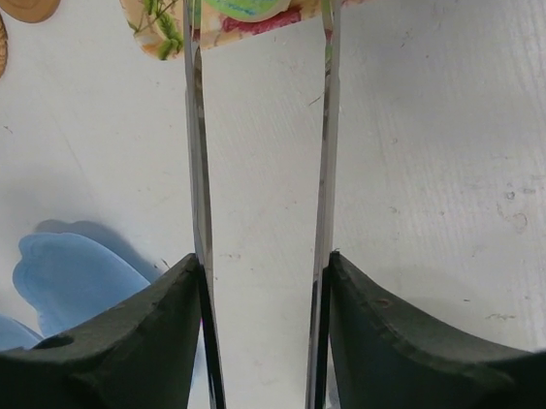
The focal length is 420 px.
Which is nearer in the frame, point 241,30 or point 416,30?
point 416,30

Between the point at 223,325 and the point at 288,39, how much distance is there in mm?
283

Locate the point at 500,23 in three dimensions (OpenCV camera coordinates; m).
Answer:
(0.116, -0.092, 0.215)

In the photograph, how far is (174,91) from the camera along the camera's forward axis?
1.040ft

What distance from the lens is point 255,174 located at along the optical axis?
0.32 metres

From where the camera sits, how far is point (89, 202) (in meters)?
0.42

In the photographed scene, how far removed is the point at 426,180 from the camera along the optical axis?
10.56 inches

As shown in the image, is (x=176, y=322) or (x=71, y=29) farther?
(x=71, y=29)

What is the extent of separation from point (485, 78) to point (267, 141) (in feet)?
0.47

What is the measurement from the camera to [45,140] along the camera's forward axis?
0.41 m

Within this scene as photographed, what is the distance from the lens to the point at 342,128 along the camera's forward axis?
27.5cm

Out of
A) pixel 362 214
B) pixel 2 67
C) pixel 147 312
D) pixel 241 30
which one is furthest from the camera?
pixel 2 67

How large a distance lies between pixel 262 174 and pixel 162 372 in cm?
23.9

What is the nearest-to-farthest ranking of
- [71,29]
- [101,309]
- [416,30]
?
[416,30], [71,29], [101,309]

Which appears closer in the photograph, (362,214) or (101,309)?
(362,214)

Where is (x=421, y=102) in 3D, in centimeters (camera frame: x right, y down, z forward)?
(8.7, -6.0, 24.8)

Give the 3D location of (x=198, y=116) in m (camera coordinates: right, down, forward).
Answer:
(-0.056, -0.066, 0.315)

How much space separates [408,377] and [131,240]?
394 millimetres

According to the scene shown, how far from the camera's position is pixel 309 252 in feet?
1.09

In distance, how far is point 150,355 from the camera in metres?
0.08

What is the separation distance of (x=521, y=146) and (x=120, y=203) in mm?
333

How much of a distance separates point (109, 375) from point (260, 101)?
0.25 m

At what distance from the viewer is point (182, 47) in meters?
0.29
